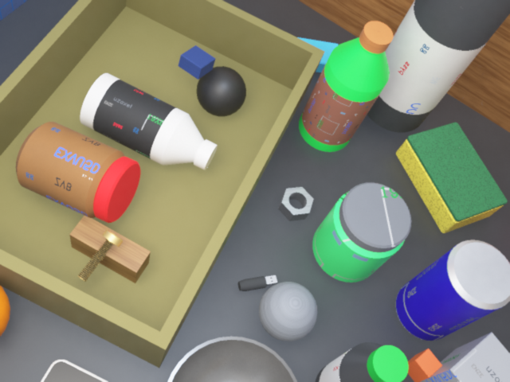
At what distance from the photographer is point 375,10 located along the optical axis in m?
0.963

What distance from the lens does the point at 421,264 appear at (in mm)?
669

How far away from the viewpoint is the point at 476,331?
2.114 ft

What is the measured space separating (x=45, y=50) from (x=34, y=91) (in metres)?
0.045

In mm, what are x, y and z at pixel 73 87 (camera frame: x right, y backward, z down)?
(-205, -678, -118)

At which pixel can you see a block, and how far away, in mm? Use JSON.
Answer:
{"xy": [116, 257], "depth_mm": 564}

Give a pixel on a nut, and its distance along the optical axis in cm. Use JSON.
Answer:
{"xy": [299, 196], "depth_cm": 66.6}

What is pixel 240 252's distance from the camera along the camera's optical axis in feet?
2.066

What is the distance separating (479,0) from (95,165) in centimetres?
38.6

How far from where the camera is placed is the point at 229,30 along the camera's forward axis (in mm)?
706

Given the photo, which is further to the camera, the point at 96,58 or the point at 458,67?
the point at 96,58

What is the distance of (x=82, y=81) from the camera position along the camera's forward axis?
0.684 meters

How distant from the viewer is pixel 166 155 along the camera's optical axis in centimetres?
61.7

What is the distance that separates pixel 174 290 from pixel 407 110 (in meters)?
0.344

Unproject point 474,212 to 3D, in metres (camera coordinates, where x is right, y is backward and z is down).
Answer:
(0.245, -0.669, 0.024)

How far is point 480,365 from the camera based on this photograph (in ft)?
1.806

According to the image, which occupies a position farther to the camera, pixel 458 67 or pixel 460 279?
pixel 458 67

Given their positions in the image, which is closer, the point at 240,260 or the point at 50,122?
the point at 50,122

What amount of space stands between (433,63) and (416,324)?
274 millimetres
